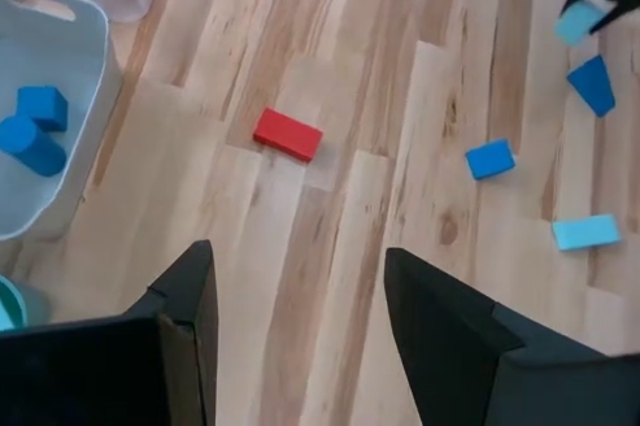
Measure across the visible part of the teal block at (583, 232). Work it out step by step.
Physical size ≈ 6.1 cm
Edge pixels: (554, 237), (617, 227)
Size in pixels = √((617 − 554)² + (237 − 227)²) = 64 px
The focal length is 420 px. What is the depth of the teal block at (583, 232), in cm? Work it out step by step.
Depth = focal length × physical size ÷ size in pixels = 420 × 6.1 ÷ 64 = 40.0 cm
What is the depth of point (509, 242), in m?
0.42
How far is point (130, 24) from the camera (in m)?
0.41
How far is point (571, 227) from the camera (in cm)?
42.5
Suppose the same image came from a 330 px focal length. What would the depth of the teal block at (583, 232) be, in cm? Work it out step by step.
Depth = focal length × physical size ÷ size in pixels = 330 × 6.1 ÷ 64 = 31.5 cm
